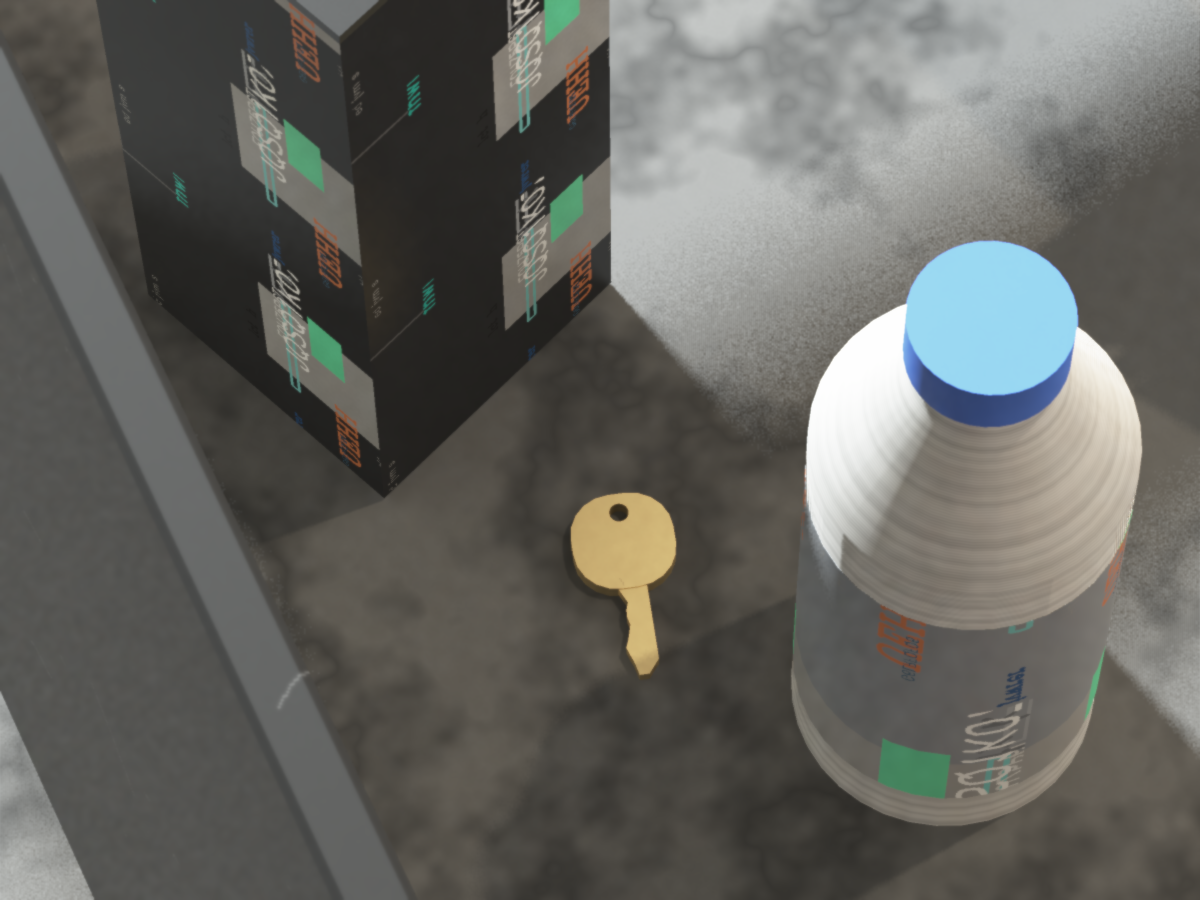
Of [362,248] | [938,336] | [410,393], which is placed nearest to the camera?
[938,336]

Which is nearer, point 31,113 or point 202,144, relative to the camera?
point 31,113

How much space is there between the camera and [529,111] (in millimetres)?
1027

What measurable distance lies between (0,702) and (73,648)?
340mm

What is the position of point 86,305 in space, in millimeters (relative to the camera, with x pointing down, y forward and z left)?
(-16, 586, 56)

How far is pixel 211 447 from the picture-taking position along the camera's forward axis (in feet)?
3.649

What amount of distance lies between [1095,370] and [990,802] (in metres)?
0.126

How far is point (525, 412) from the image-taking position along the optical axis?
3.659 ft

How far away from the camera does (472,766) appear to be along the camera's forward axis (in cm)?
108.2

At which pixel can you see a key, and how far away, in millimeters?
(627, 562), 1096 millimeters

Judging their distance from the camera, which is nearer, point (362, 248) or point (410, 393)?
point (362, 248)

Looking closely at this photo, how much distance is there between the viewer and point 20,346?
64.3 cm

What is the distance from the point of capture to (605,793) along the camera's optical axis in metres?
1.079

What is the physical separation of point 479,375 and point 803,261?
0.252ft

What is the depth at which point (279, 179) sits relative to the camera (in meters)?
1.012

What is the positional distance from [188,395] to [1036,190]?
0.183 m

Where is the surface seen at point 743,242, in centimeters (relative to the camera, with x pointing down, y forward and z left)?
(-4.3, 113.2, -3.0)

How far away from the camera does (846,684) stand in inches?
40.66
